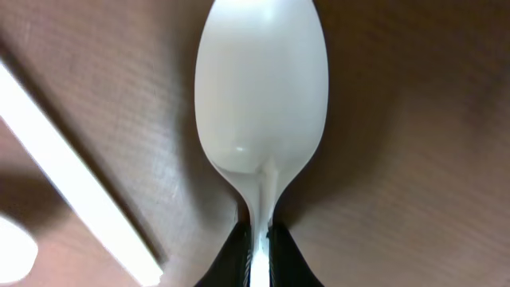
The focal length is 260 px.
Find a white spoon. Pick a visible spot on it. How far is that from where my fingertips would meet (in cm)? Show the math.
Where the fingertips would meet: at (254, 235), depth ~ 9.5 cm
White spoon: at (260, 76), depth ~ 7.1 cm
Forward = object depth - fingertip depth = 7.1 - 9.5 = -2.4 cm
Right of the fingertips ~ 0.2 cm
Down from the fingertips ~ -5.2 cm
Straight-line distance = sqrt(forward**2 + right**2 + down**2) = sqrt((-2.4)**2 + 0.2**2 + (-5.2)**2) = 5.7 cm
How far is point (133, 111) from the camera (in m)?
0.078
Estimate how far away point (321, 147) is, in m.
0.082
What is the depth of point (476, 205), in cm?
9.0
